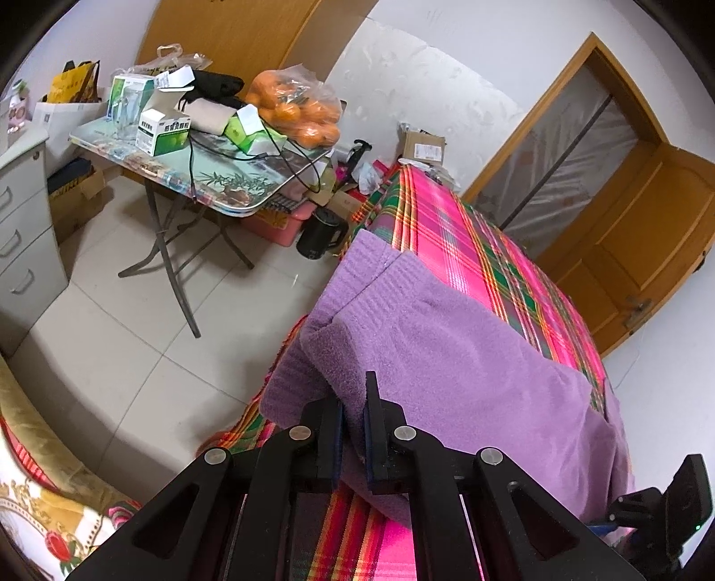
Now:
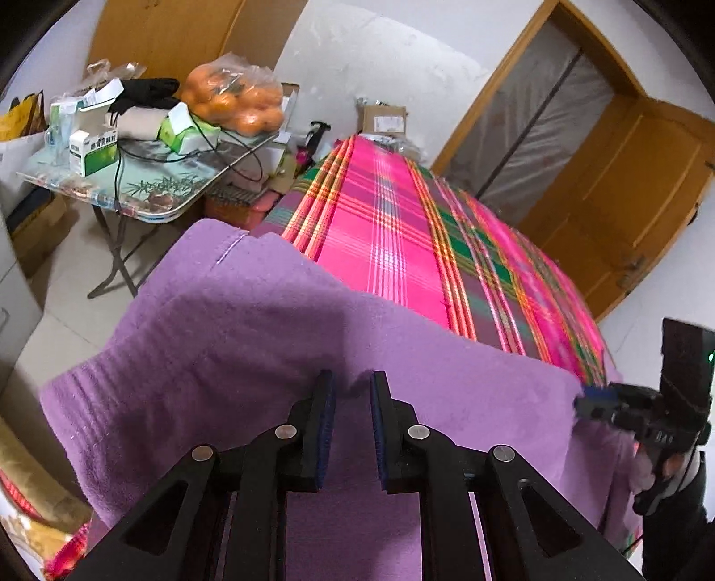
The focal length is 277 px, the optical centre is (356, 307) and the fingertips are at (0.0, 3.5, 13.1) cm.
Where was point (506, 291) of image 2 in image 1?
[532, 317]
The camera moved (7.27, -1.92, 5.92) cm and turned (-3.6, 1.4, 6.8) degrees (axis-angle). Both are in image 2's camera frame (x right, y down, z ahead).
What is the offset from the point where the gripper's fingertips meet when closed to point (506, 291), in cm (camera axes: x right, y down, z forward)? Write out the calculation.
In image 1: (532, 317)
Lens distortion: too large to triangulate
Depth by eye ~ 31.2 cm
Right of the camera ~ 19.0 cm
Down from the camera ~ -2.0 cm
Offset = (right, down, depth) - fingertips = (19.0, -2.0, 31.2) - (0.0, 3.5, 13.1) = (19.0, -5.5, 18.1) cm
If I closed now, would that point be between the fingertips? no
